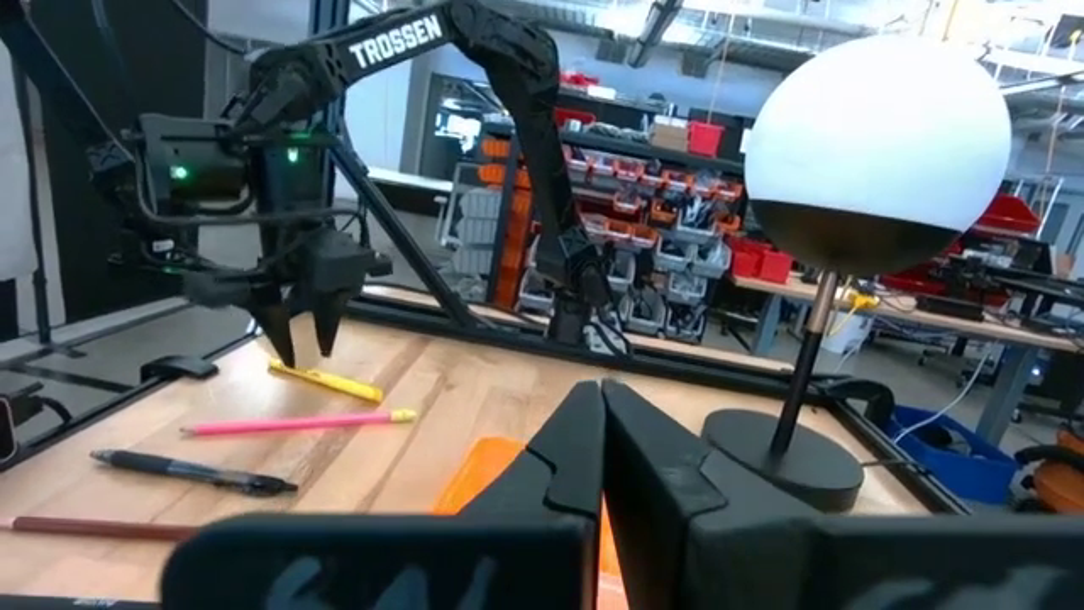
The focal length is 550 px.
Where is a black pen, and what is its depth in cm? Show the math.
Location: (249, 483)
Edges: (90, 454), (288, 491)
Apparent span = √((288 - 90)² + (491 - 454)²) = 201 px
True span ≈ 13.9 cm
Depth = focal length · true span / apparent span = 550 · 13.9 / 201 = 38.0 cm
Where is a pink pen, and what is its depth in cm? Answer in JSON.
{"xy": [243, 426], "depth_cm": 44.7}
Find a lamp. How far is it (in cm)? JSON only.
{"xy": [883, 134], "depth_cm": 41.0}
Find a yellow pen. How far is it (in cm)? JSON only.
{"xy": [332, 382], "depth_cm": 54.8}
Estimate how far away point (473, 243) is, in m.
2.846
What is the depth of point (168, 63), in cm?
246.1
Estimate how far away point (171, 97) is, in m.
2.514
